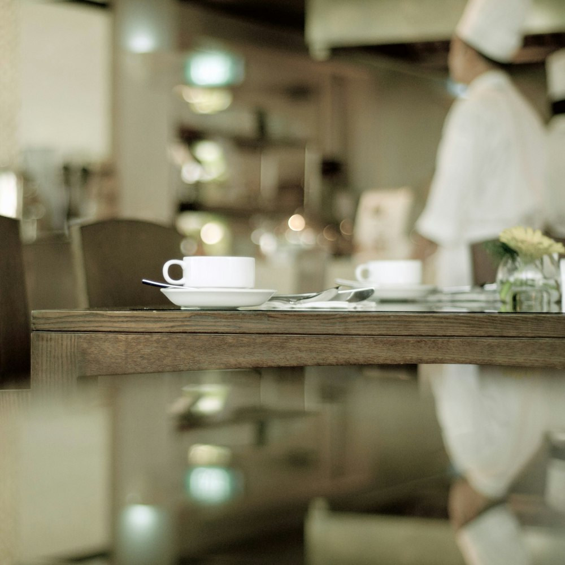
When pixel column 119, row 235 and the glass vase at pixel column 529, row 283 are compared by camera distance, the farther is pixel column 119, row 235.
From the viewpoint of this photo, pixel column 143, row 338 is 5ft away.
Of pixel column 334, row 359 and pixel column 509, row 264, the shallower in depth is pixel column 334, row 359.
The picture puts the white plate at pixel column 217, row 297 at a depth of 5ft.
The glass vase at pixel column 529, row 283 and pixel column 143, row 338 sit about 2ft from each other.
